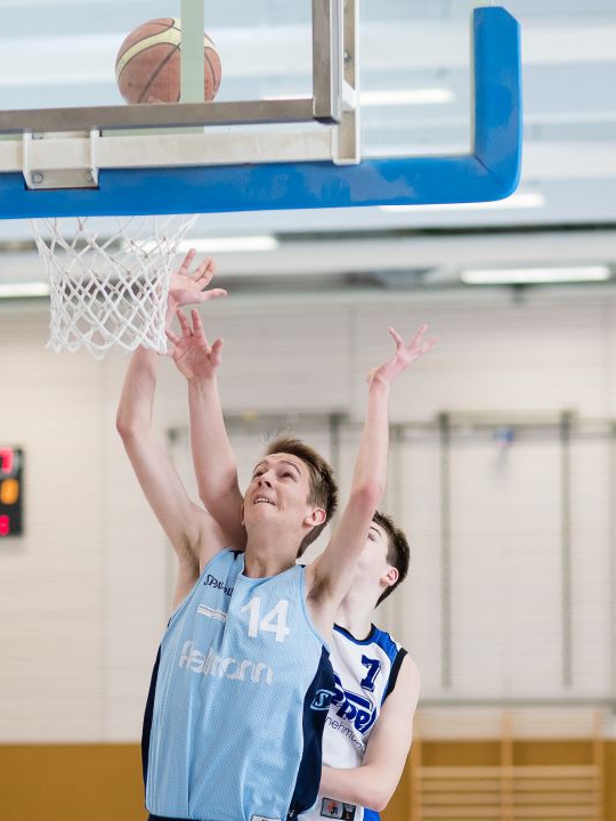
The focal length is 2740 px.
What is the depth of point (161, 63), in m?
6.514
